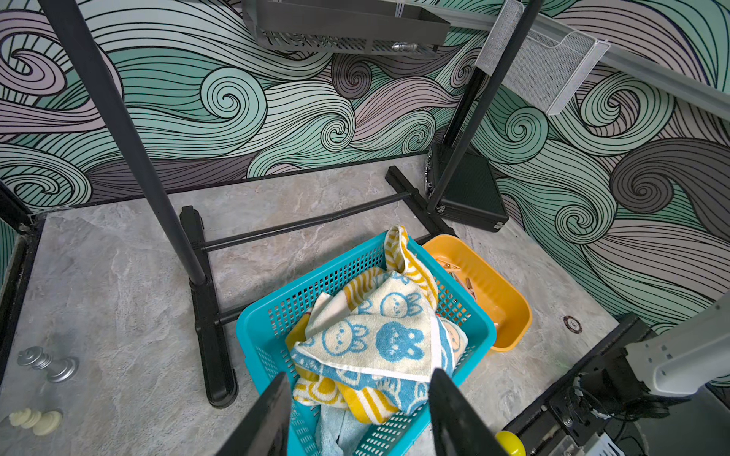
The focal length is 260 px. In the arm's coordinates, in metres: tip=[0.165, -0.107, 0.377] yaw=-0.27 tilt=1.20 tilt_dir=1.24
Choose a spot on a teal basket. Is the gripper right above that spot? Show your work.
Teal basket: at (264, 325)
Spot straight below the gripper: (316, 450)
Gap right in the image ≈ -0.100 m
Gap up in the image ≈ 0.141 m
Image right, in the arm's axes = (cos(yaw), sin(yaw)) = (cos(-0.27), sin(-0.27)) = (0.964, -0.267)
Image up, in the arm's axes = (-sin(yaw), cos(yaw)) = (0.267, 0.964)
Move = gap right * image right + gap up * image up = -0.100 * (0.964, -0.267) + 0.141 * (0.267, 0.964) = (-0.059, 0.163) m
Goal = tip + move = (0.165, -0.107) + (-0.059, 0.163) = (0.106, 0.056) m
Length of the move = sqrt((-0.059)^2 + 0.163^2) = 0.173 m
Lined up (within 0.02 m)? 0.173 >= 0.02, so no
